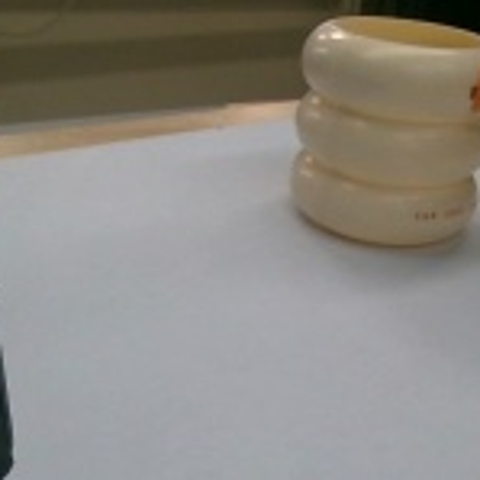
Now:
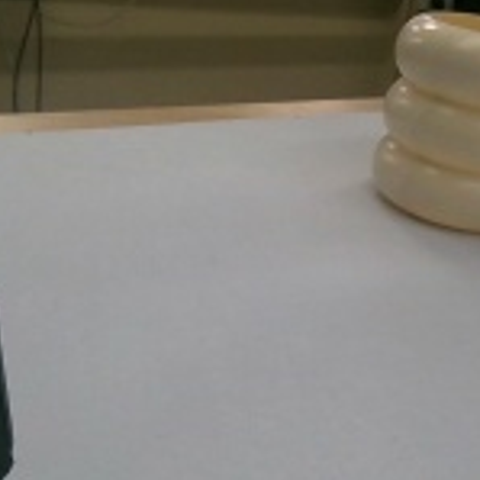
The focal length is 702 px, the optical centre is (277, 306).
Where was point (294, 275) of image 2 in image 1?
[203, 311]
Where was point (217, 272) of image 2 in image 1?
[120, 315]
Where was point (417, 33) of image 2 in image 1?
[323, 43]
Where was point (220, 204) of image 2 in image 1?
[130, 235]
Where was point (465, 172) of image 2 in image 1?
[382, 186]
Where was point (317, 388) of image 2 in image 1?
[217, 443]
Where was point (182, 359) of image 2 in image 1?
[72, 422]
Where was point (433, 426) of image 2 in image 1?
[340, 478]
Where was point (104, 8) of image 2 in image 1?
[40, 15]
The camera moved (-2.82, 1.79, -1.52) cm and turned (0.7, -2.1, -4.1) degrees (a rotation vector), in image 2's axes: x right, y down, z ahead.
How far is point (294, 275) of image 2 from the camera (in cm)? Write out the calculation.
In image 1: (203, 311)
Lens distortion: small
With the camera's turn undone = (203, 311) rotated by (-0.7, 2.1, 4.1) degrees = (228, 315)
Shift in x = 228 - 294 = -66 px
Pixels from centre = 228 - 277 = -49 px
Depth = (focal length * move right - pixels from centre * move ahead) / shift = (702 * (-2.82) - (-49) * (-1.52)) / (-66) = (-1979.64 - 74.48) / (-66) = -2054.12 / (-66) = 31.1 cm
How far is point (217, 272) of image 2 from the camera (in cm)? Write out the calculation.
In image 1: (120, 315)
Lens distortion: small
With the camera's turn undone = (120, 315) rotated by (-0.7, 2.1, 4.1) degrees = (146, 313)
Shift in x = 146 - 217 = -71 px
Pixels from centre = 146 - 277 = -131 px
Depth = (focal length * move right - pixels from centre * move ahead) / shift = (702 * (-2.82) - (-131) * (-1.52)) / (-71) = (-1979.64 - 199.12) / (-71) = -2178.76 / (-71) = 30.7 cm
